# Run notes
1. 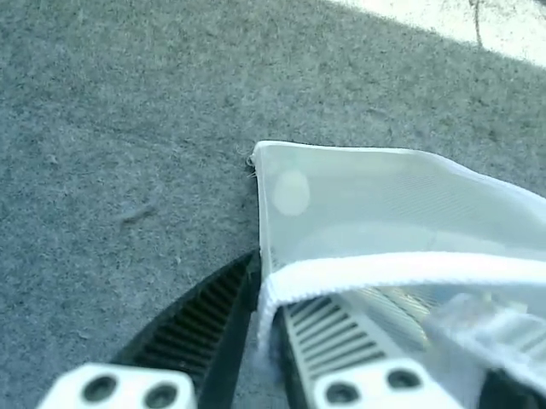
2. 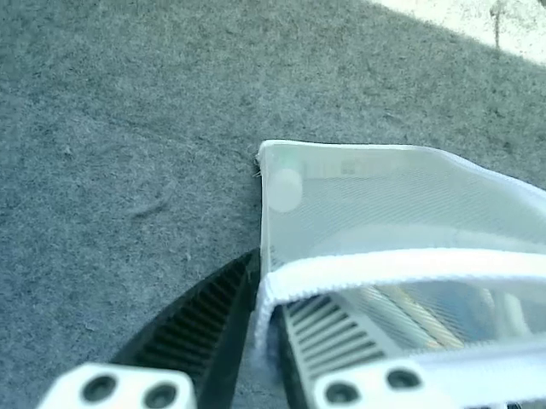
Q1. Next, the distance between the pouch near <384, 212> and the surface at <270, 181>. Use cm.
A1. 8.4

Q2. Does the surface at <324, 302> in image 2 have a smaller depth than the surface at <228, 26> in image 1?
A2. yes

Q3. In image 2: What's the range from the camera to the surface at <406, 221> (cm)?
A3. 26.3

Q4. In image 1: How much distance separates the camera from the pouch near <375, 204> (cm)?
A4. 26.8

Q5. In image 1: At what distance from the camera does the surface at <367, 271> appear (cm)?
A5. 11.2

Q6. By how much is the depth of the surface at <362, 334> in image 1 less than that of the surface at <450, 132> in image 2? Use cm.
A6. 20.6

